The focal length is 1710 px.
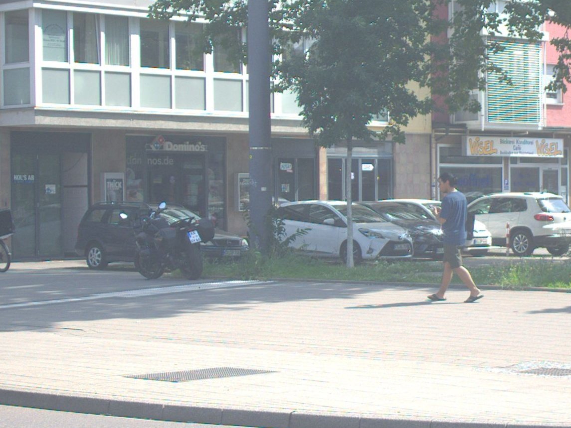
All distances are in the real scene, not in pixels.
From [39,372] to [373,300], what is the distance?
862 cm

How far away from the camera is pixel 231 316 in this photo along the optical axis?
2034 centimetres

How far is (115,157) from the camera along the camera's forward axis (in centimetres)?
4209

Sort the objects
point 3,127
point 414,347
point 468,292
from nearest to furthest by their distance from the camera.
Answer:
point 414,347
point 468,292
point 3,127

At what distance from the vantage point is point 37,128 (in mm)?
40715

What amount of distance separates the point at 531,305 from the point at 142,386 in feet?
28.7

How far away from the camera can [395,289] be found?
77.1 feet

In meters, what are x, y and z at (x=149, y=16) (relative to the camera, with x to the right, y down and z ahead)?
(-3.24, -4.70, 40.99)

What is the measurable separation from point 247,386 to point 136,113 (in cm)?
2811

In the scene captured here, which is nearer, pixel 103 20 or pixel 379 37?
pixel 379 37

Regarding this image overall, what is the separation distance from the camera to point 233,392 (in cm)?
1259

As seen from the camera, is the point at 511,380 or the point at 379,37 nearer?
the point at 511,380

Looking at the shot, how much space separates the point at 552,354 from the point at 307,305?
5909 mm

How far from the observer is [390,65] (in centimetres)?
2887

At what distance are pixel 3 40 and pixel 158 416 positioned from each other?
94.6 ft

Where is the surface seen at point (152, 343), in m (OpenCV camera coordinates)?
(-1.34, 1.29, 17.23)

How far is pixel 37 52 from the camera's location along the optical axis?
40.0 meters

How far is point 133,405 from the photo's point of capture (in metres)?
12.4

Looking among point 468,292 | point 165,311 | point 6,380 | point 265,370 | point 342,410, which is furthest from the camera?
point 468,292

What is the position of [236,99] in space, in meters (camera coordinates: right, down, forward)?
(-1.22, -2.87, 43.08)

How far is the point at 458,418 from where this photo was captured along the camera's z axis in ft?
36.9

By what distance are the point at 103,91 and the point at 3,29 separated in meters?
2.69

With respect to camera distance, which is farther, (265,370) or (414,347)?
(414,347)
